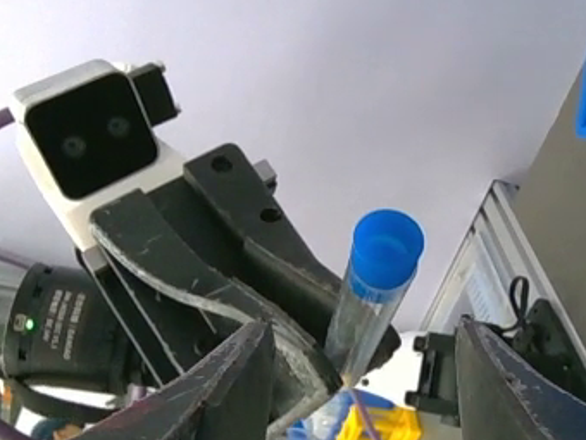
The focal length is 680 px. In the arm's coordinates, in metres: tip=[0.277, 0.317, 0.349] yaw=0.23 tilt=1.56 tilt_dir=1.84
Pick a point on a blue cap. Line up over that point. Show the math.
Blue cap: at (388, 238)
Spot straight below the gripper: (365, 332)
Offset right in the picture ≈ 0.036 m
Offset up in the picture ≈ -0.003 m
Picture right, in the arm's axes = (cos(yaw), sin(yaw)) = (cos(0.23), sin(0.23)) = (0.974, 0.228)
Picture up, in the arm's axes = (-sin(yaw), cos(yaw)) = (-0.228, 0.974)
Move = offset right × picture right + offset up × picture up = 0.036 × (0.974, 0.228) + (-0.003) × (-0.228, 0.974) = (0.036, 0.005) m
New position = tip + move = (0.277, 0.317) + (0.036, 0.005) = (0.313, 0.322) m
Length of the move = √(0.036² + 0.005²) = 0.036 m
Lined up to begin with (within 0.02 m)? 0.036 ≥ 0.02, so no
